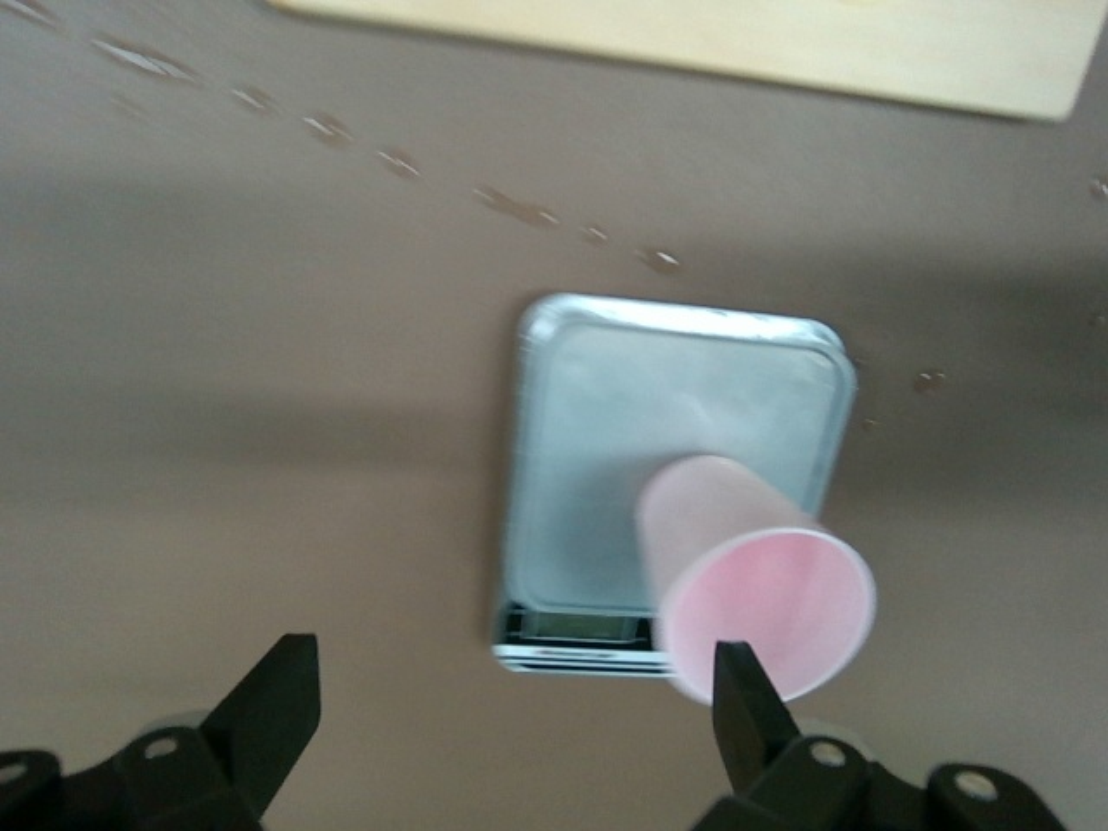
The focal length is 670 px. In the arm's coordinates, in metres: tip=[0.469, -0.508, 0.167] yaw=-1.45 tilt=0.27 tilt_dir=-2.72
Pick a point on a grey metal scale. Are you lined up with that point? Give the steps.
Grey metal scale: at (572, 450)
Going straight down, the gripper lands at: (508, 429)
Gap right in the image ≈ 0.027 m
Gap up in the image ≈ 0.004 m
Image right, in the arm's axes = (cos(yaw), sin(yaw)) = (cos(-1.45), sin(-1.45)) = (0.121, -0.993)
Image up, in the arm's axes = (-sin(yaw), cos(yaw)) = (0.993, 0.121)
Move = gap right * image right + gap up * image up = 0.027 * (0.121, -0.993) + 0.004 * (0.993, 0.121) = (0.007, -0.026) m
New position = tip + move = (0.469, -0.508) + (0.007, -0.026) = (0.476, -0.534) m
Distance to move = sqrt(0.007^2 + (-0.026)^2) = 0.027 m
Lined up (within 0.02 m)? 0.027 >= 0.02, so no
